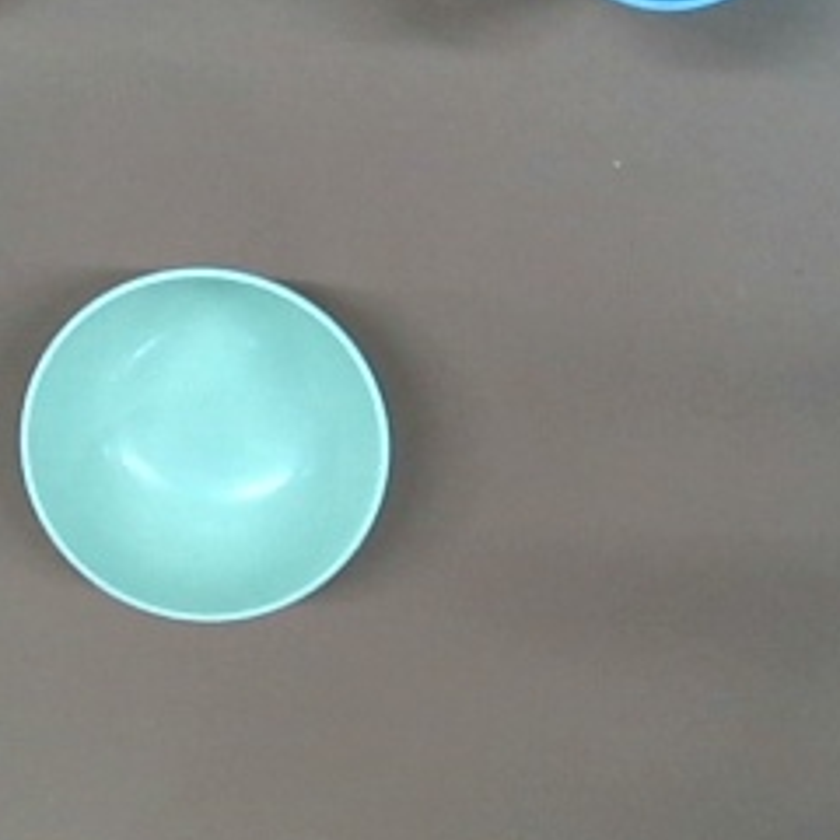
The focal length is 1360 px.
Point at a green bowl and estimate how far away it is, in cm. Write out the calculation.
Pixel: (208, 428)
Opposite edges: (22, 446), (386, 446)
Apparent size = 386 - 22 = 364 px
Real size ~ 13.6 cm
Depth = focal length * real size / apparent size = 1360 * 13.6 / 364 = 50.8 cm
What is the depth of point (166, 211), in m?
0.53
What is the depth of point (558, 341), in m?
0.54
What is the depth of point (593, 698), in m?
0.58
